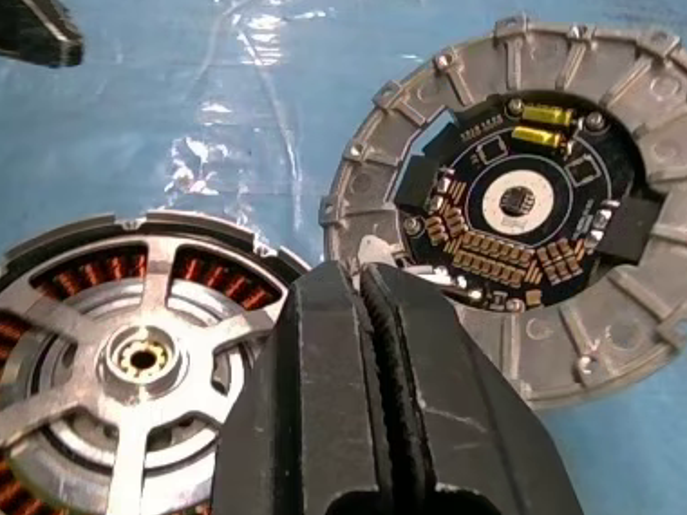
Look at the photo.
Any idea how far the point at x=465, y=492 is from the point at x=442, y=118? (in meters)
0.119 meters

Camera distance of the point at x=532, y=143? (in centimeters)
16.3 centimeters

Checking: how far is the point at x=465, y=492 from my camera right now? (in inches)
2.5 inches

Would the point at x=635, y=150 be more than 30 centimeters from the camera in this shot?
No

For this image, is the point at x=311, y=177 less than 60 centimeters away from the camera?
Yes

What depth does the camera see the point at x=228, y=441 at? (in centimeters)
6.9 centimeters

